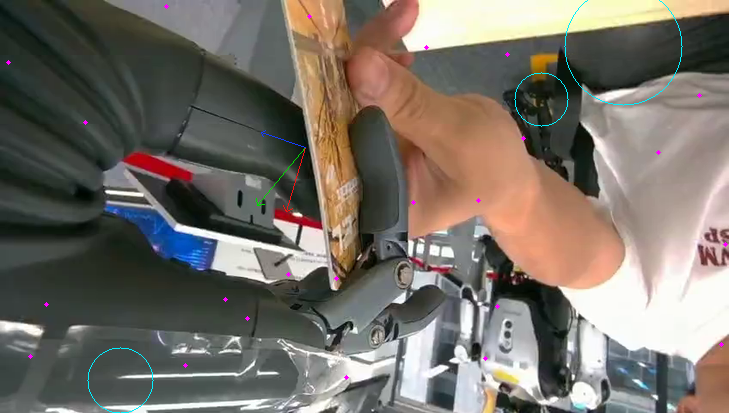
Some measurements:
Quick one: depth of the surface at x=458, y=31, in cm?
Roughly 47.6 centimetres
